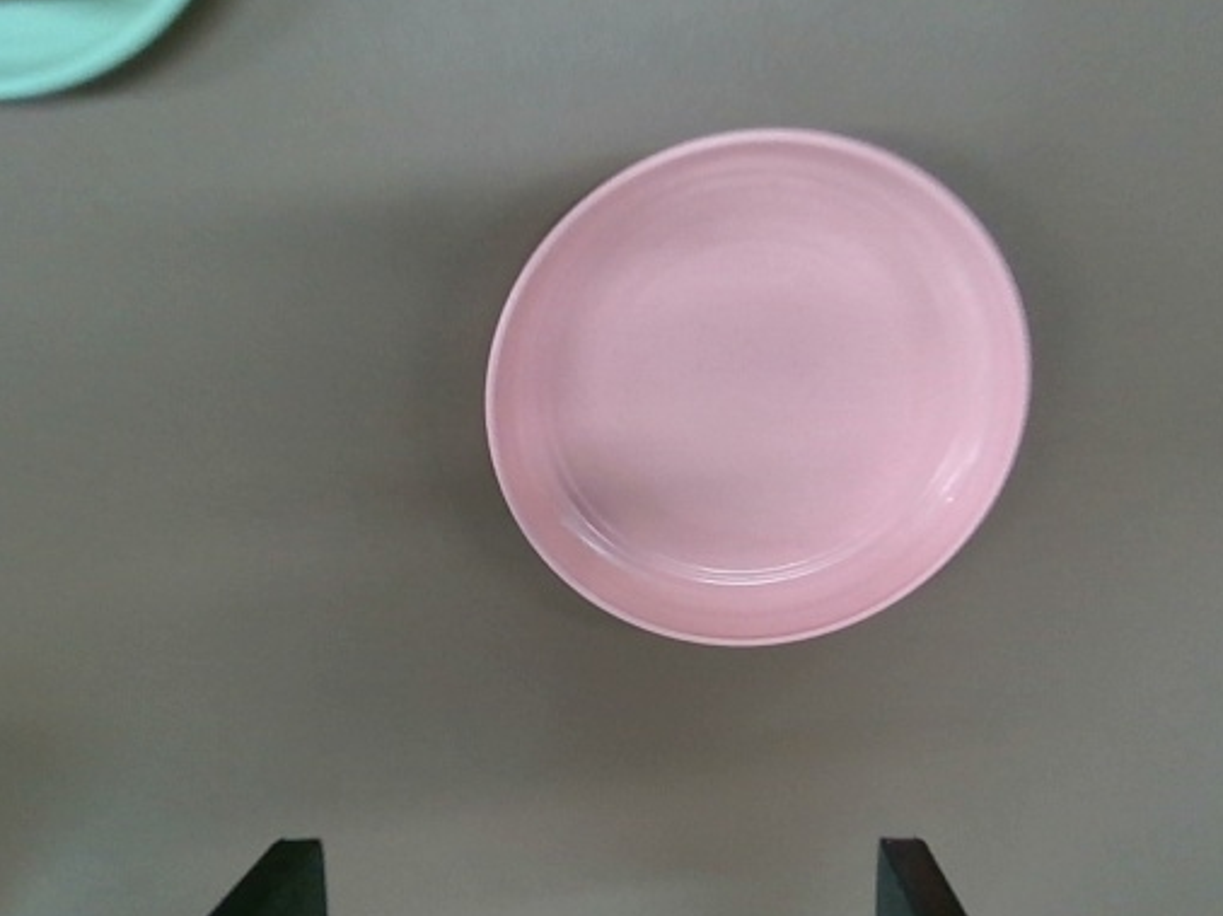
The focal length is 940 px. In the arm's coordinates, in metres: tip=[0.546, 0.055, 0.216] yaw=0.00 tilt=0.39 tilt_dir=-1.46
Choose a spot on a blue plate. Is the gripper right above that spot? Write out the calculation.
Blue plate: pixel (39, 42)
Where the gripper would land: (606, 406)
Offset right in the picture ≈ -0.169 m
Offset up in the picture ≈ 0.130 m
Picture right, in the arm's axes = (cos(yaw), sin(yaw)) = (cos(0.00), sin(0.00)) = (1.000, 0.000)
Picture up, in the arm's axes = (-sin(yaw), cos(yaw)) = (0.000, 1.000)
Move = offset right × picture right + offset up × picture up = -0.169 × (1.000, 0.000) + 0.130 × (0.000, 1.000) = (-0.169, 0.130) m
New position = tip + move = (0.546, 0.055) + (-0.169, 0.130) = (0.377, 0.185) m
Length of the move = √((-0.169)² + 0.130²) = 0.213 m
Lined up (within 0.02 m)? 0.213 ≥ 0.02, so no
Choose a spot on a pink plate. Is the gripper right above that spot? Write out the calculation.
Pink plate: pixel (760, 368)
Where the gripper would land: (606, 406)
Offset right in the picture ≈ 0.059 m
Offset up in the picture ≈ 0.012 m
Picture right, in the arm's axes = (cos(yaw), sin(yaw)) = (cos(0.00), sin(0.00)) = (1.000, 0.000)
Picture up, in the arm's axes = (-sin(yaw), cos(yaw)) = (0.000, 1.000)
Move = offset right × picture right + offset up × picture up = 0.059 × (1.000, 0.000) + 0.012 × (0.000, 1.000) = (0.059, 0.012) m
New position = tip + move = (0.546, 0.055) + (0.059, 0.012) = (0.605, 0.067) m
Length of the move = √(0.059² + 0.012²) = 0.060 m
Lined up (within 0.02 m)? 0.060 ≥ 0.02, so no
